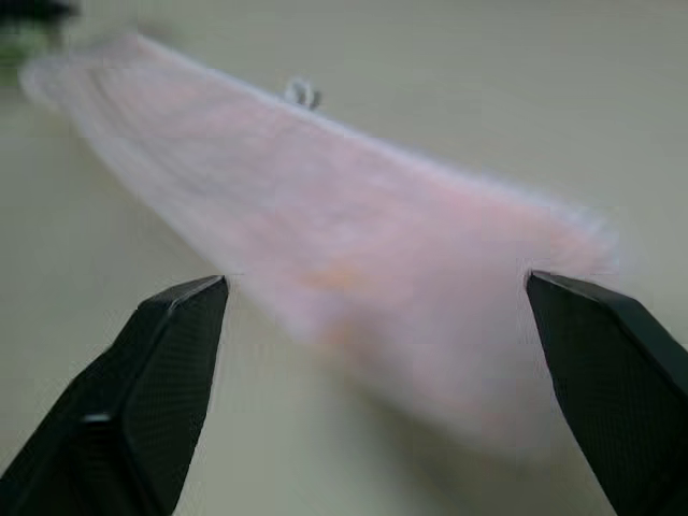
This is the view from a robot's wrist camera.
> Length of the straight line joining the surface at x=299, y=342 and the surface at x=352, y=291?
Approximately 3.2 cm.
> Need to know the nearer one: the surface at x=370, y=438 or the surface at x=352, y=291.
The surface at x=370, y=438.
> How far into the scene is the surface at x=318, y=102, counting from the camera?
Approximately 28.3 cm.
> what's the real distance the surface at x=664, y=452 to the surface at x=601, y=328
Approximately 2.0 cm.
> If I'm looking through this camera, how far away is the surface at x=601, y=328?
Approximately 7.2 cm.
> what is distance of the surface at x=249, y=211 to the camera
Approximately 22.6 cm.
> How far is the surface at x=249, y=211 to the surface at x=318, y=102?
Approximately 10.3 cm.
